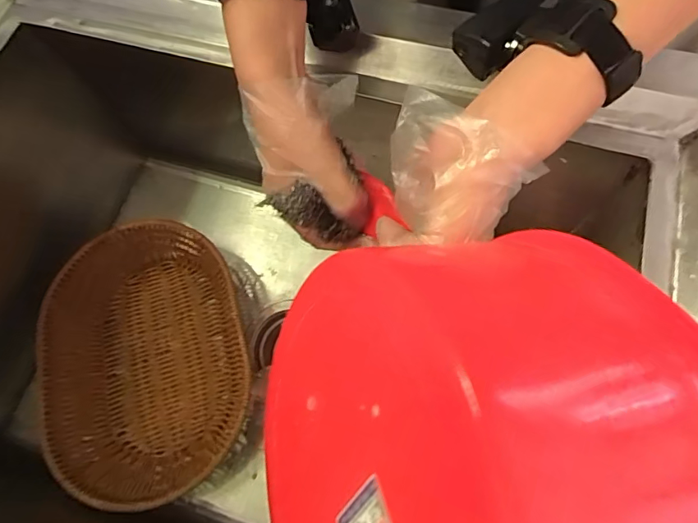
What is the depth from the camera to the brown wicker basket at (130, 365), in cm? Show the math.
Edges: (143, 221), (143, 511)
Actual size across the line of sight ≈ 31.1 cm
Size in the image = 511 - 221 = 290 px
Focal length ≈ 490 px
Distance from the camera = focal length * actual size / size in the image = 490 * 31.1 / 290 = 52.5 cm
